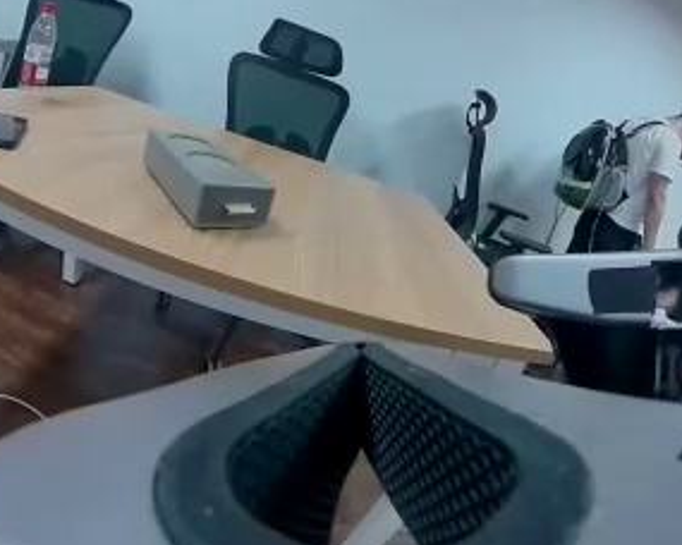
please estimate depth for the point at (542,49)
About 163.0 cm from the camera.

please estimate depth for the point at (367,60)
About 166.6 cm from the camera.

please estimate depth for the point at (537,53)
About 164.5 cm from the camera.

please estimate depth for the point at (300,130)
About 139.2 cm from the camera.

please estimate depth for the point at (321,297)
About 44.2 cm from the camera.

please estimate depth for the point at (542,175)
About 200.0 cm from the camera.

